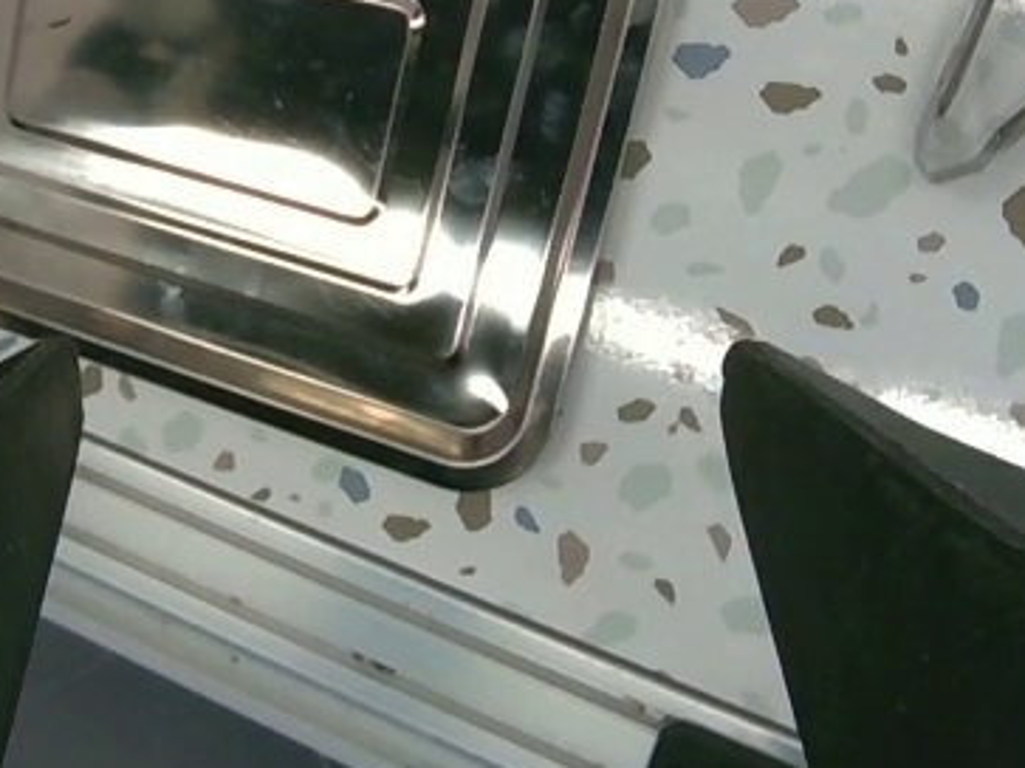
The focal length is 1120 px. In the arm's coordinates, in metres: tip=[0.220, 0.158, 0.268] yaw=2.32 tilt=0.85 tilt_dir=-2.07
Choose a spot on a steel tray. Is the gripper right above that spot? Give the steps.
Steel tray: pixel (247, 32)
Where the gripper would land: (654, 231)
Gap right in the image ≈ -0.158 m
Gap up in the image ≈ 0.074 m
Image right, in the arm's axes = (cos(yaw), sin(yaw)) = (cos(2.32), sin(2.32)) = (-0.681, 0.732)
Image up, in the arm's axes = (-sin(yaw), cos(yaw)) = (-0.732, -0.681)
Move = gap right × image right + gap up × image up = -0.158 × (-0.681, 0.732) + 0.074 × (-0.732, -0.681) = (0.053, -0.166) m
Goal = tip + move = (0.220, 0.158) + (0.053, -0.166) = (0.273, -0.008) m
Length of the move = √(0.053² + (-0.166)²) = 0.174 m
Lined up (within 0.02 m)? 0.174 ≥ 0.02, so no
